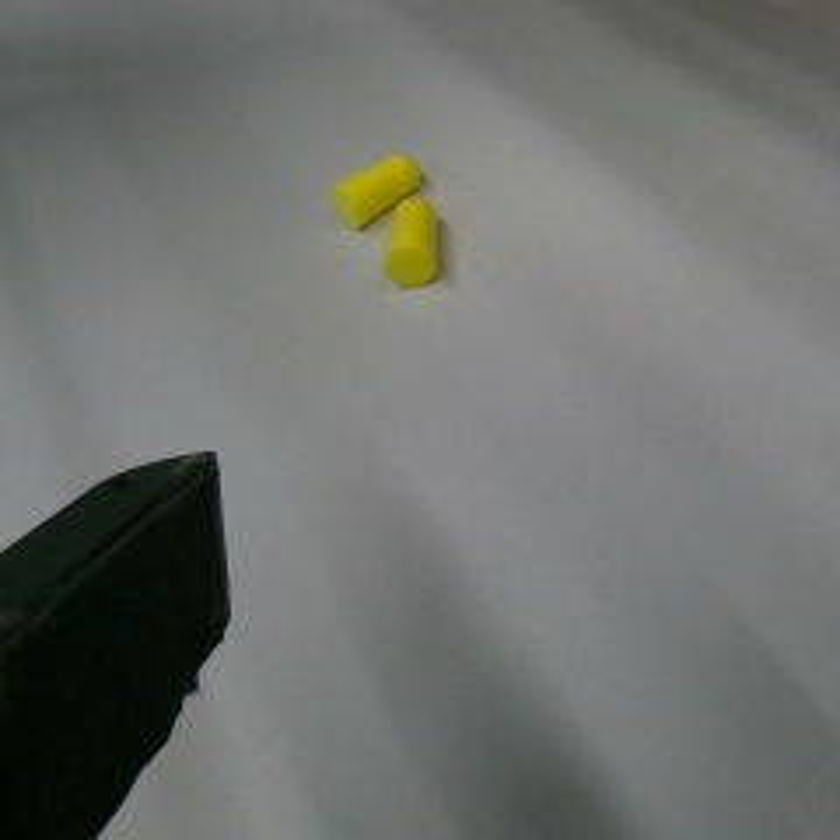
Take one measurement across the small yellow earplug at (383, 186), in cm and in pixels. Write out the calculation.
True size ≈ 2.5 cm
Endpoints: (337, 210), (418, 169)
Size in pixels = sqrt((418 - 337)^2 + (210 - 169)^2) = 91 px
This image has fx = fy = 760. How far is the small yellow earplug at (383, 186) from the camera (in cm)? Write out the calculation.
Distance from the camera = focal length * true size / size in pixels = 760 * 2.5 / 91 = 20.9 cm
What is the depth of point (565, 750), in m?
0.122
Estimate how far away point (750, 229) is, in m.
0.185
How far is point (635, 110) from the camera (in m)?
0.219
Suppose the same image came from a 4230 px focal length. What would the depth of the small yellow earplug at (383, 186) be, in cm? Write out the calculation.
Distance from the camera = focal length * true size / size in pixels = 4230 * 2.5 / 91 = 116.2 cm
